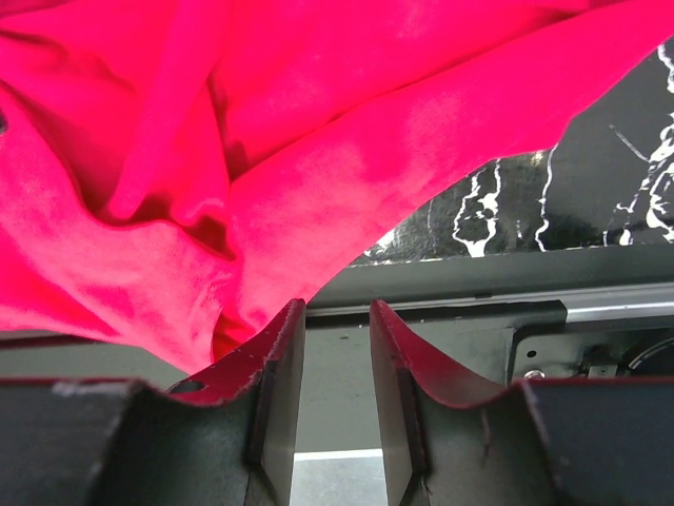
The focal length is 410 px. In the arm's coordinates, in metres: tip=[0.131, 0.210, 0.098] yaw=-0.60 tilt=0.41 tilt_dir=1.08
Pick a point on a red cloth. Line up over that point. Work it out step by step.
Red cloth: at (206, 153)
Going straight down, the gripper lands at: (345, 224)
Offset right in the picture ≈ -0.064 m
Offset up in the picture ≈ 0.042 m
Picture right, in the arm's axes = (cos(yaw), sin(yaw)) = (cos(-0.60), sin(-0.60)) = (0.825, -0.565)
Picture up, in the arm's axes = (-sin(yaw), cos(yaw)) = (0.565, 0.825)
Move = offset right · picture right + offset up · picture up = -0.064 · (0.825, -0.565) + 0.042 · (0.565, 0.825) = (-0.029, 0.071) m
Target = tip + move = (0.131, 0.210) + (-0.029, 0.071) = (0.102, 0.281) m
Distance to move = √((-0.029)² + 0.071²) = 0.077 m
Lined up to begin with (within 0.02 m)? 0.077 ≥ 0.02, so no
